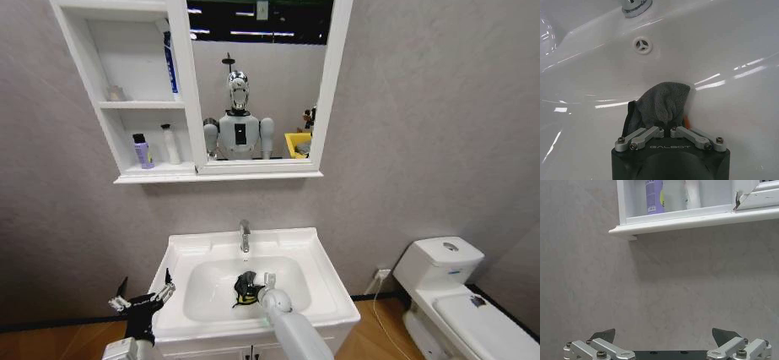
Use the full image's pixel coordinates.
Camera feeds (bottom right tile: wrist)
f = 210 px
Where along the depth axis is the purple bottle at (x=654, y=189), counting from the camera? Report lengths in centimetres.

51.3cm

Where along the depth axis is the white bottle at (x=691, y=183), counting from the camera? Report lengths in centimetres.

53.5cm

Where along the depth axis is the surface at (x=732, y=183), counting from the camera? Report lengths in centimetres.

49.7cm

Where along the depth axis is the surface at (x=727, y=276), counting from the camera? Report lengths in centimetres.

56.1cm

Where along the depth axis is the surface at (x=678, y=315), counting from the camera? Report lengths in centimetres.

59.5cm

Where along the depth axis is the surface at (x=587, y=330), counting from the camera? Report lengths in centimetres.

66.1cm

